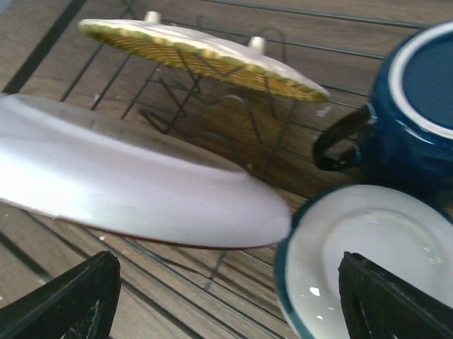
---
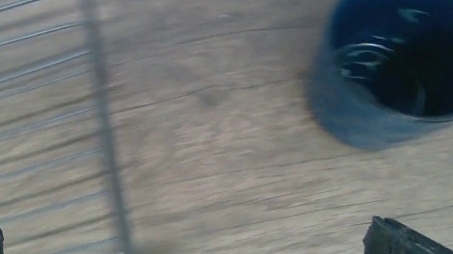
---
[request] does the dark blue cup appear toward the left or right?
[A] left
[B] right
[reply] [B] right
